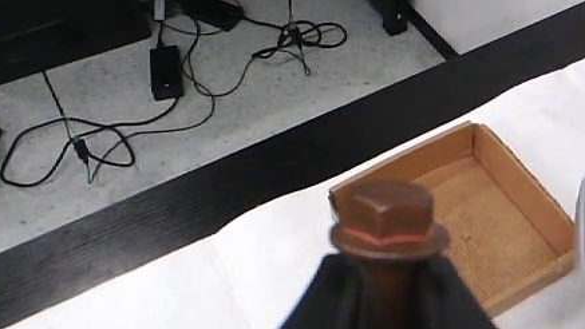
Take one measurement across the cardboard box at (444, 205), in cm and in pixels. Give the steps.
Actual span ≈ 16.1 cm
Edges: (399, 154), (526, 297)
Span in pixels = sqrt((526 - 399)^2 + (297 - 154)^2) = 191 px
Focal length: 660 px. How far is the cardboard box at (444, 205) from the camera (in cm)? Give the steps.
Distance = focal length * actual span / span in pixels = 660 * 16.1 / 191 = 55.6 cm
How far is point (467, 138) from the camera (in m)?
0.613
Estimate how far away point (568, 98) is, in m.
0.674
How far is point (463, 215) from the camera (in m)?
0.585
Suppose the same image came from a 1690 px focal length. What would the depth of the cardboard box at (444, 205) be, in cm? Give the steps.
Distance = focal length * actual span / span in pixels = 1690 * 16.1 / 191 = 142.5 cm
